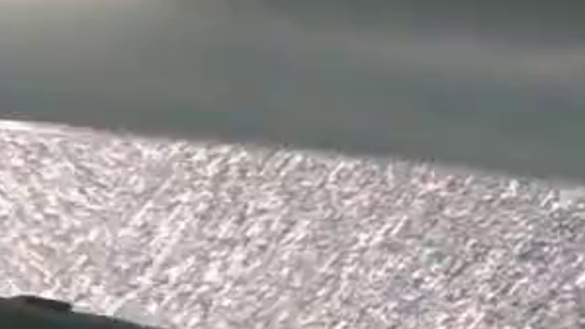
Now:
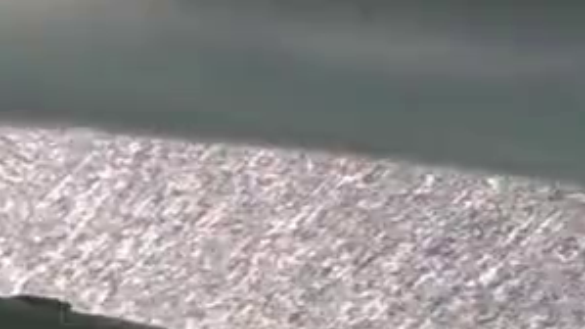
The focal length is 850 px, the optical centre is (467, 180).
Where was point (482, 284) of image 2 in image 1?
[579, 287]
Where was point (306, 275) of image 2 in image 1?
[397, 287]
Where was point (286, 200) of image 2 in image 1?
[370, 213]
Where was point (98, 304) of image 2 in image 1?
[190, 327]
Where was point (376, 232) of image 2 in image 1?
[465, 239]
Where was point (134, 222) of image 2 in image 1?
[219, 243]
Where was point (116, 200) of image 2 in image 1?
[199, 223]
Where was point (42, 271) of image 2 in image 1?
[132, 297]
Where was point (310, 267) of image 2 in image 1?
[400, 279]
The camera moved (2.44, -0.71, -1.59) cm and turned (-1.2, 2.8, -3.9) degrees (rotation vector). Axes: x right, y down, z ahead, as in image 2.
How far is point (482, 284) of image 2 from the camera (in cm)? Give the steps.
In image 1: (579, 287)
Lens distortion: small
Corrected for the turn = (579, 287) rotated by (1.2, -2.8, 3.9) degrees = (530, 274)
Parallax in x = 530 - 482 = 48 px
Pixels from centre = 530 - 467 = 63 px
Depth = (focal length * move right - pixels from centre * move ahead) / parallax = (850 * 2.44 - 63 * (-1.59)) / 48 = (2074 - (-100.17)) / 48 = 2174.17 / 48 = 45.3 cm
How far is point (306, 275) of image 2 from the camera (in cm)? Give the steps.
In image 1: (397, 287)
Lens distortion: small
Corrected for the turn = (397, 287) rotated by (1.2, -2.8, 3.9) degrees = (349, 263)
Parallax in x = 349 - 306 = 43 px
Pixels from centre = 349 - 467 = -118 px
Depth = (focal length * move right - pixels from centre * move ahead) / parallax = (850 * 2.44 - (-118) * (-1.59)) / 43 = (2074 - 187.62) / 43 = 1886.38 / 43 = 43.9 cm
